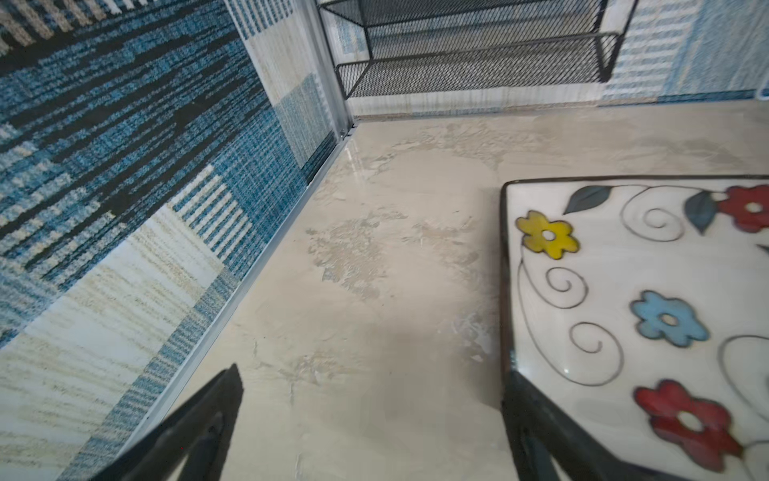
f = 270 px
Please report the distance between the fingertips and the square flowered plate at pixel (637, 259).
Around 0.228 meters.
